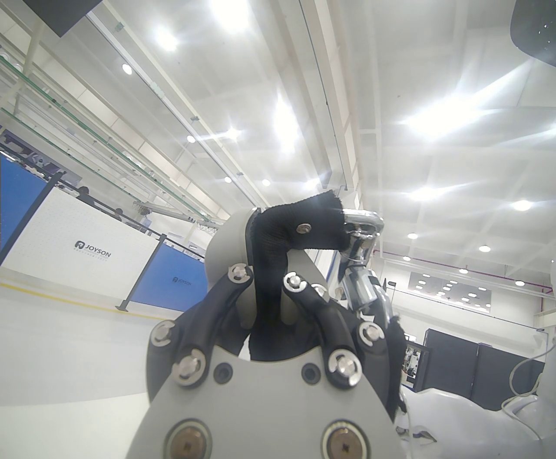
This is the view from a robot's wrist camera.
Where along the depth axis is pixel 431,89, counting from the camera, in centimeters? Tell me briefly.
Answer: Looking through the camera, pixel 431,89 is about 523.3 centimeters away.
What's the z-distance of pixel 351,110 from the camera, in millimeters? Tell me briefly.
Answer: The distance from the camera to pixel 351,110 is 6260 millimeters.
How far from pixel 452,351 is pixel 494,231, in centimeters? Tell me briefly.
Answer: The vector from pixel 494,231 to pixel 452,351 has a length of 669.0 centimeters.
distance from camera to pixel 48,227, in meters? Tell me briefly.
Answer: From the viewpoint of this photo, pixel 48,227 is 2.065 meters away.
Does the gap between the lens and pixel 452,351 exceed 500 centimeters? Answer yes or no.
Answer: no
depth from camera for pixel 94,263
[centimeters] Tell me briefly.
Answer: The distance between the lens and pixel 94,263 is 245.6 centimeters.
